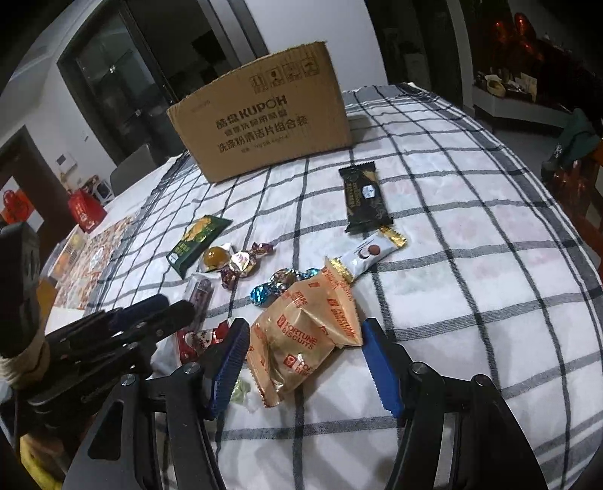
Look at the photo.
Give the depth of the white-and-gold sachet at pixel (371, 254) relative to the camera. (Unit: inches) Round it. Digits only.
6
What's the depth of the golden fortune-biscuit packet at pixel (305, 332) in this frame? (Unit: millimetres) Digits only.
117
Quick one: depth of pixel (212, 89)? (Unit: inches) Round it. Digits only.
9
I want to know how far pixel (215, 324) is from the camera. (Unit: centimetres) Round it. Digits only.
18
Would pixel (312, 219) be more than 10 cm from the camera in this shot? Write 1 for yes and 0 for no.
1
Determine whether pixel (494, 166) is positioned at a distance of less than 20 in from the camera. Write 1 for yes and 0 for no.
1
